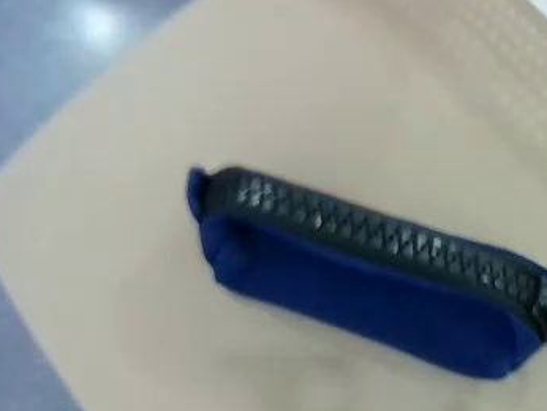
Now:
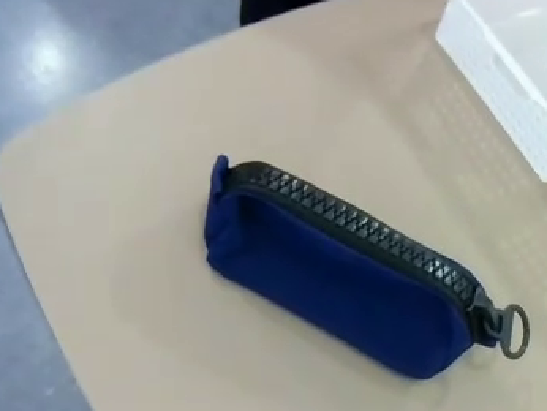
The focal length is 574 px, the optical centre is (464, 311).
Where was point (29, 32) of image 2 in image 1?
[50, 16]
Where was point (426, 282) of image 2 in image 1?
[470, 289]
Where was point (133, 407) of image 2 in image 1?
out of view
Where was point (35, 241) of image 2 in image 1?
[33, 293]
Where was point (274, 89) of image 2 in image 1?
[266, 45]
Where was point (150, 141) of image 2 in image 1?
[133, 145]
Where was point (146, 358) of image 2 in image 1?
[173, 402]
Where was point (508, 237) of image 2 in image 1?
out of view
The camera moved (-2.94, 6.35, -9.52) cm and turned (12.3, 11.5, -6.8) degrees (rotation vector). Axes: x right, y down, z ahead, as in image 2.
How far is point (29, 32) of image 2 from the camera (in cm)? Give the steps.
In image 1: (50, 16)
Lens distortion: too large to triangulate
Depth by eye ≈ 120.2 cm
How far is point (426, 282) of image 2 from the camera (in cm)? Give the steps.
In image 1: (470, 289)
Lens distortion: small
With the camera's turn undone = (470, 289) rotated by (-12.3, -11.5, 6.8) degrees = (348, 408)
Parallax in y = 408 - 282 = 126 px
Pixels from centre = 408 - 311 = 97 px
Depth = (focal length · move down - pixels from centre · move ahead) / parallax = (574 · 6.35 - 97 · (-9.52)) / 126 = (3644.9 - (-923.44)) / 126 = 4568.34 / 126 = 36.3 cm
